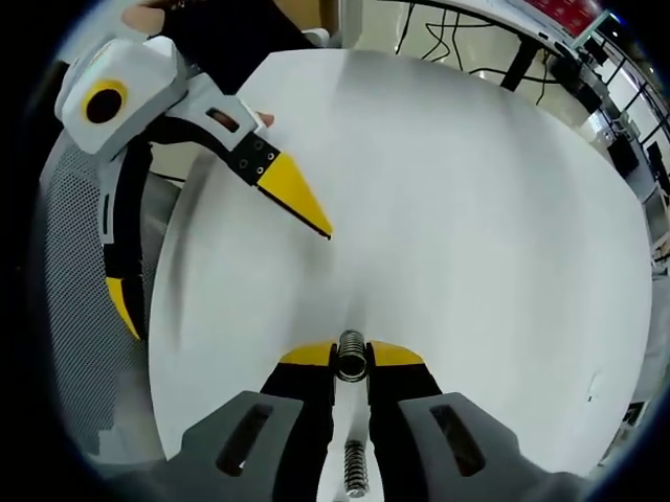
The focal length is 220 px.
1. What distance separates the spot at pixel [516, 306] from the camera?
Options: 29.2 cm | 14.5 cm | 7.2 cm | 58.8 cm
14.5 cm
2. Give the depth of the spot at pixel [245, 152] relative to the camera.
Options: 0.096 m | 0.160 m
0.096 m
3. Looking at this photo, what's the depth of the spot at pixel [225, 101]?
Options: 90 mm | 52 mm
90 mm
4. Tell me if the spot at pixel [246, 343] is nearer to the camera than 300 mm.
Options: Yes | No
Yes
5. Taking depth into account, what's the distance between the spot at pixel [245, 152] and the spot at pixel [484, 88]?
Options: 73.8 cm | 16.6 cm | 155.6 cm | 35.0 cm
35.0 cm
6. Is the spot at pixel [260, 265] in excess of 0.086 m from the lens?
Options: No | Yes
Yes
